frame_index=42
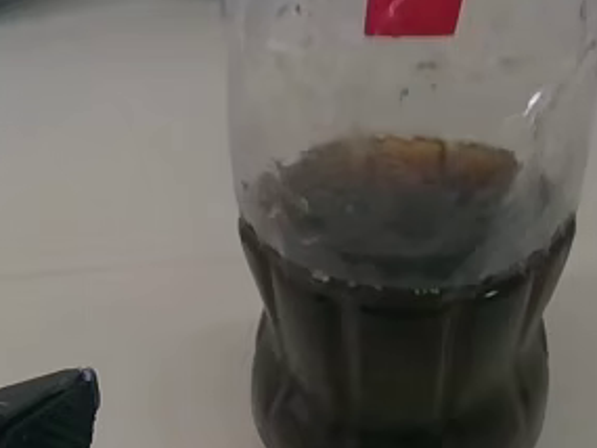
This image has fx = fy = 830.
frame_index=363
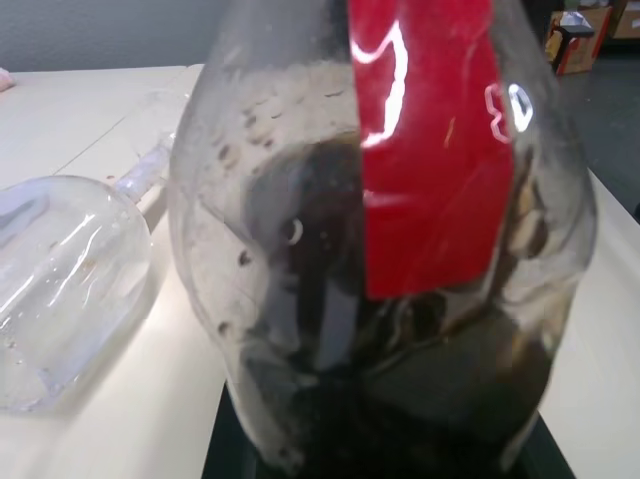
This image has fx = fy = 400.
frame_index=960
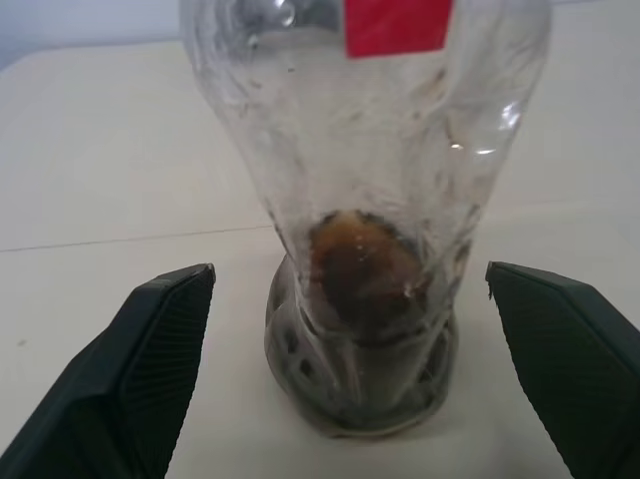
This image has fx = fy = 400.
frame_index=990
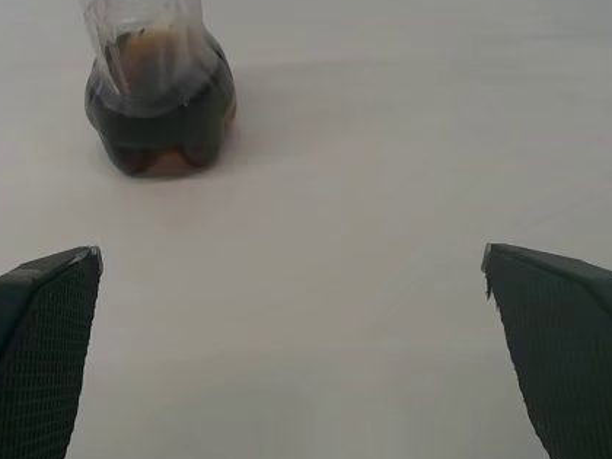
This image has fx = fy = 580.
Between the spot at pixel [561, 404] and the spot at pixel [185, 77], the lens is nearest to the spot at pixel [561, 404].
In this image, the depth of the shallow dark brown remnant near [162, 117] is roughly 20.6 cm.
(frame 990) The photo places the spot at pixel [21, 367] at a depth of 6.4 cm.
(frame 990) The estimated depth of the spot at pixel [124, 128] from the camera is 20.6 cm.
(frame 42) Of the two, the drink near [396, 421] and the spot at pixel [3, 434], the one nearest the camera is the spot at pixel [3, 434].
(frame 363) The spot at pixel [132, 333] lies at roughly 20.4 cm from the camera.
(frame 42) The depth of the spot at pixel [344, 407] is 15.3 cm.
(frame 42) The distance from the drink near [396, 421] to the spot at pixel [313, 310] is 3.3 cm.
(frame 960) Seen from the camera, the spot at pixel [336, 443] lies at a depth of 11.1 cm.
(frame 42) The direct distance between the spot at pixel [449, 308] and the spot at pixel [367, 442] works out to 4.0 cm.
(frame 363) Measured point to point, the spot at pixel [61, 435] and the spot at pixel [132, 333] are 5.4 cm apart.
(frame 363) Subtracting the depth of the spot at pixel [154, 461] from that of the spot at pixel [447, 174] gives -4.9 cm.
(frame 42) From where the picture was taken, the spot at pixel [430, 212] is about 12.6 cm away.
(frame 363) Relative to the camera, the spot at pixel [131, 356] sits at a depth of 19.4 cm.
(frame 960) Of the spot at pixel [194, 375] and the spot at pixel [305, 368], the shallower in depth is the spot at pixel [194, 375].
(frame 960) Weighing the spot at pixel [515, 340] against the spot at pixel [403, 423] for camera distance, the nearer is the spot at pixel [515, 340].
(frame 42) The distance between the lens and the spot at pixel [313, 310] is 13.6 cm.
